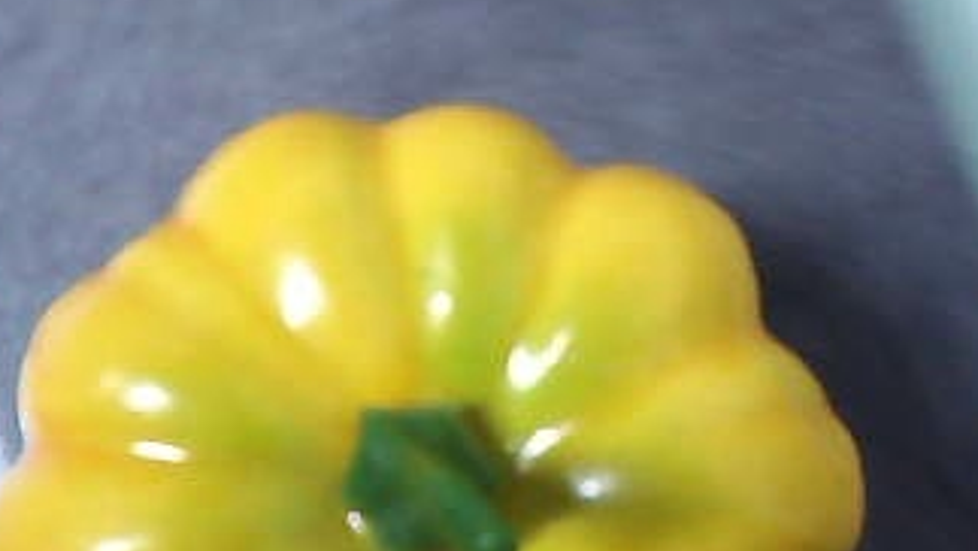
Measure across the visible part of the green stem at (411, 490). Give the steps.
True size: about 1.1 cm
Edge pixels: (346, 490), (498, 490)
Apparent size = 498 - 346 = 152 px
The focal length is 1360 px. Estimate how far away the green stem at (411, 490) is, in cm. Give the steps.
Distance = focal length * true size / apparent size = 1360 * 1.1 / 152 = 9.8 cm
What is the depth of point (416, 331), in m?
0.108
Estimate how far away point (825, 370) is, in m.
0.199
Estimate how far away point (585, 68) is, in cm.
20.8
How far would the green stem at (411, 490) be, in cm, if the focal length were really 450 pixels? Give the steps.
Distance = focal length * true size / apparent size = 450 * 1.1 / 152 = 3.3 cm
